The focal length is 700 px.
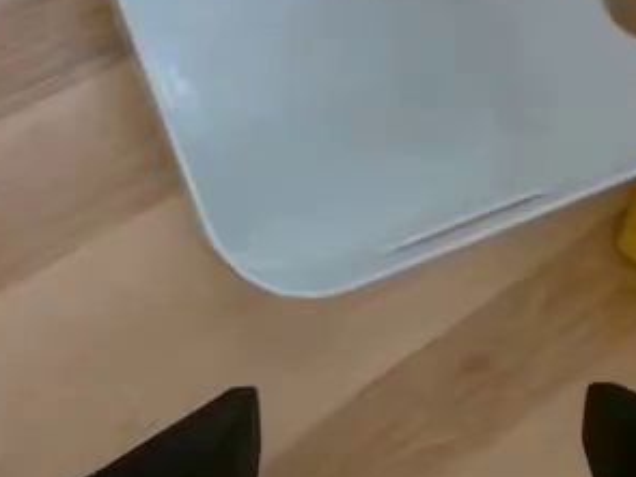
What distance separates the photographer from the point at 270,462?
0.775 ft

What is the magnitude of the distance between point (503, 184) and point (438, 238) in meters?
0.034

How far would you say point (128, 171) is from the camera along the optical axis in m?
0.233

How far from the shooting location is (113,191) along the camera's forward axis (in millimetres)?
231

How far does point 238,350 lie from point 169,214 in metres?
0.051

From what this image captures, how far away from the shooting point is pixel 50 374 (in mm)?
222

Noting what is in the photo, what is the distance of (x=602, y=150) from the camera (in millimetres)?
266

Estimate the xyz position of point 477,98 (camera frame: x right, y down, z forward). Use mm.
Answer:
(61, -52, 265)

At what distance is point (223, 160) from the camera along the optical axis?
0.240m

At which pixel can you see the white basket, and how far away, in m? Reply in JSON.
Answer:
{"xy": [395, 96], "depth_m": 0.257}

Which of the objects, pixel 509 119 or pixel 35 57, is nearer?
pixel 35 57

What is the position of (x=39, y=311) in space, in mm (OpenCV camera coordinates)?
(-87, 23, 223)

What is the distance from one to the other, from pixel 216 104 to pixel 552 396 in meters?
0.166

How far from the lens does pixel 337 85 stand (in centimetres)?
25.2

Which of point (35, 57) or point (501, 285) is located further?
point (501, 285)

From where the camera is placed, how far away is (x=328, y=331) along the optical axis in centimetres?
24.5

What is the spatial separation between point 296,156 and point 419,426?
10.7 centimetres
